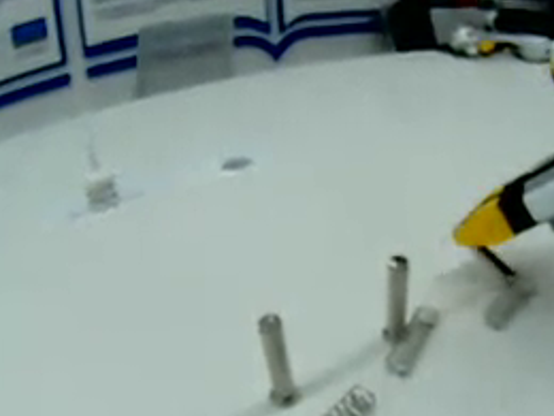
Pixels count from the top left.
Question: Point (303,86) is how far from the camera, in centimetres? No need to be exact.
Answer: About 97 centimetres

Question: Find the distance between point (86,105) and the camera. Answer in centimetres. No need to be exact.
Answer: About 205 centimetres

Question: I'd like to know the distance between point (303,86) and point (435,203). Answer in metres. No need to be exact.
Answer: About 0.61 metres

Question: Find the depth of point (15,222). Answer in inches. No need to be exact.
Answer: About 20 inches

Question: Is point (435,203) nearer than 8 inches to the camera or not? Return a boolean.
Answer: False

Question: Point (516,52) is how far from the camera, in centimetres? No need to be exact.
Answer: About 122 centimetres

